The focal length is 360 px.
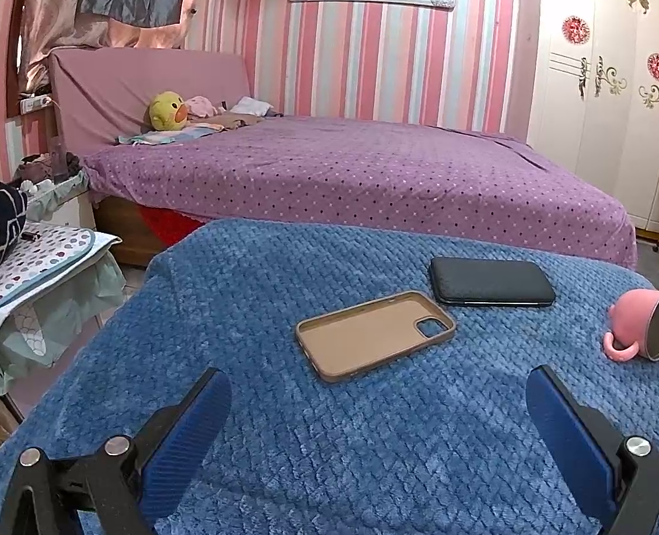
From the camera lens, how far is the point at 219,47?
2.414m

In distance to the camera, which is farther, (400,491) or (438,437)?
(438,437)

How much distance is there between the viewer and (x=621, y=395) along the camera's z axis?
0.786ft

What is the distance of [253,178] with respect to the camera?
107.9cm

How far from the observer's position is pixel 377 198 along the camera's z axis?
102.2 centimetres

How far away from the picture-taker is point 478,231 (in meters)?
0.992

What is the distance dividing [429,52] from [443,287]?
2.718 m

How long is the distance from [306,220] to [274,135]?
73.6 centimetres

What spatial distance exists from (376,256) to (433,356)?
177 mm

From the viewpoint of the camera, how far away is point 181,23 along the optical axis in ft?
5.543

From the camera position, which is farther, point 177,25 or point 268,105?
point 268,105

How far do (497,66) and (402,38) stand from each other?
78.7 centimetres

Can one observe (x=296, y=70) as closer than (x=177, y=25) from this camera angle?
No

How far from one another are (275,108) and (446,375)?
9.831 ft

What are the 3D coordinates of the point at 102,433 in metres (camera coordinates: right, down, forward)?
(-0.177, 0.122, 0.213)

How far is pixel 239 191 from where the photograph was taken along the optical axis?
43.25 inches

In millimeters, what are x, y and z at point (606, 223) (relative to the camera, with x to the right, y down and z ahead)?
(850, -141, 874)

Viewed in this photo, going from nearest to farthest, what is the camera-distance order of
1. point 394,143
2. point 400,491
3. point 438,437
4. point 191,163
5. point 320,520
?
point 320,520
point 400,491
point 438,437
point 191,163
point 394,143

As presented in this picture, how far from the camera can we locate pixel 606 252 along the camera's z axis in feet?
2.955

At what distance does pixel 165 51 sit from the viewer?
1727 millimetres

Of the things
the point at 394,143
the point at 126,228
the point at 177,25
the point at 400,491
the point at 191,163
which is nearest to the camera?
the point at 400,491

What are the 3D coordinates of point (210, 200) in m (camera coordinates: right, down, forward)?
(-0.394, -0.218, 1.130)

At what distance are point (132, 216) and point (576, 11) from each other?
278.9 cm
